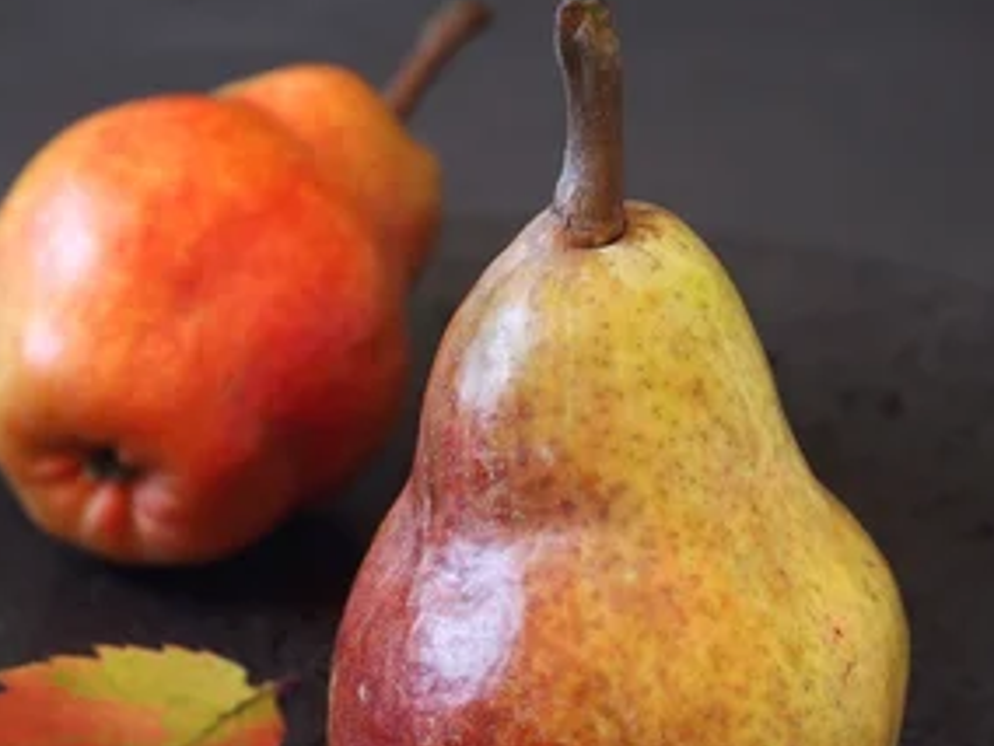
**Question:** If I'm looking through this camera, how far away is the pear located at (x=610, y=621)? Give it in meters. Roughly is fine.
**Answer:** 0.48

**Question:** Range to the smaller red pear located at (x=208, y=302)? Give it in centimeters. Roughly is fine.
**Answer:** 58

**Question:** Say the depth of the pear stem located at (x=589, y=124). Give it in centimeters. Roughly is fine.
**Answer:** 47

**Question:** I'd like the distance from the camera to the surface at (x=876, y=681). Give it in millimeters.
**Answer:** 490

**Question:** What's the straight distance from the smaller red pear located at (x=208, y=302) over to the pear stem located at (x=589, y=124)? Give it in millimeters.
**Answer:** 122

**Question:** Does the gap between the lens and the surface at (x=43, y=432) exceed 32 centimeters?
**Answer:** Yes

